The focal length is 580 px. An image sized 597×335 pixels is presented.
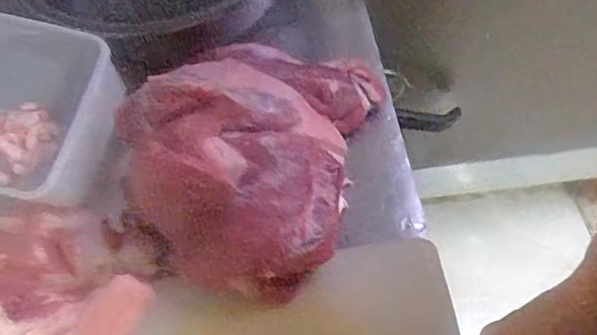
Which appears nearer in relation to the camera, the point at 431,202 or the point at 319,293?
the point at 319,293

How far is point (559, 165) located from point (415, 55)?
0.55 metres

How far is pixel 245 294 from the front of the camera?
48.5 cm

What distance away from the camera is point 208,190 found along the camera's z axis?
460mm

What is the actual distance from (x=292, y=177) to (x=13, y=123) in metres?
0.31

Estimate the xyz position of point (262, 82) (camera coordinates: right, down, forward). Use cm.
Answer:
(-3.4, -8.2, 55.5)

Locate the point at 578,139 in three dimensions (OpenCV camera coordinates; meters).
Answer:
(0.556, -0.056, 1.152)

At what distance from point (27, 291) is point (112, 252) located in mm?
81

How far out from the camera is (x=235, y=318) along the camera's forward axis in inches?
19.26

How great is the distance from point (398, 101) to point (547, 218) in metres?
0.70

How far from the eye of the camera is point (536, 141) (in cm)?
113.8

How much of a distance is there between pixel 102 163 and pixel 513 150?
2.823 ft

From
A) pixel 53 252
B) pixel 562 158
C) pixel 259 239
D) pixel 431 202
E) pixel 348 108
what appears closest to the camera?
pixel 259 239

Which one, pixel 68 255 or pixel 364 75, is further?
pixel 364 75

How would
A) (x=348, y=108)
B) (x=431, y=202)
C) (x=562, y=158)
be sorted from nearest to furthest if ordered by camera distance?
(x=348, y=108) → (x=562, y=158) → (x=431, y=202)

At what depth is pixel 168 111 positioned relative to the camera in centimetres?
49.6

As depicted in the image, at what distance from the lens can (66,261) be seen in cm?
52.5

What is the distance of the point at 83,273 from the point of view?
525 millimetres

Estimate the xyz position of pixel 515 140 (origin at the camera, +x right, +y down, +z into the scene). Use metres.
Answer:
(0.419, -0.053, 1.120)

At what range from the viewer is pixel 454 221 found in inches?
56.37

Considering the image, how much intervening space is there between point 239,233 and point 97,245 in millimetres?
152

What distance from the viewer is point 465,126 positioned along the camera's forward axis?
3.474 ft

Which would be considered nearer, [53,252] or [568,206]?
[53,252]
